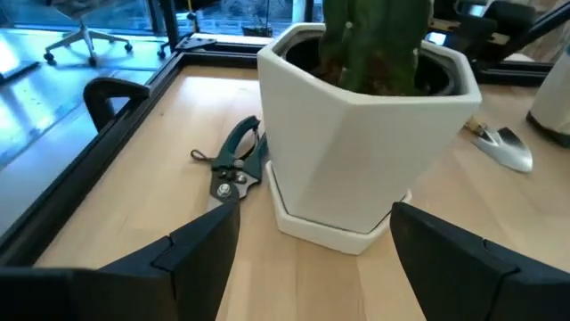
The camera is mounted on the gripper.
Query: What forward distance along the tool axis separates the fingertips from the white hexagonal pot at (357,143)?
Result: about 0.057 m
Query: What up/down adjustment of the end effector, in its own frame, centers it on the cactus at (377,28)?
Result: 0.072 m up
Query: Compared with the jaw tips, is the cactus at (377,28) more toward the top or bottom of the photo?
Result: top
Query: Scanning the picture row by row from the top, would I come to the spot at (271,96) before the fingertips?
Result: yes
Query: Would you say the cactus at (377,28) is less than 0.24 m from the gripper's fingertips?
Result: yes
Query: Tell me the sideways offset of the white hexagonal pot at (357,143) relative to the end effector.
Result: 0.028 m to the right
